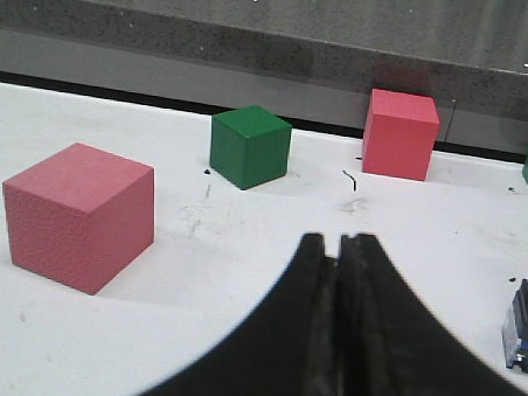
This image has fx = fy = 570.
How far should the jaws open to grab the green cube at [249, 146]?
A. 10.5 centimetres
B. 6.5 centimetres
Answer: B
Need depth of the green cube at [249, 146] from the camera.
A. 10.5 centimetres
B. 44.9 centimetres
C. 92.7 centimetres
D. 21.8 centimetres
Answer: B
I'd like to know the width of the pink cube at [81, 208].
A. 9.4 centimetres
B. 19.5 centimetres
C. 4.5 centimetres
Answer: A
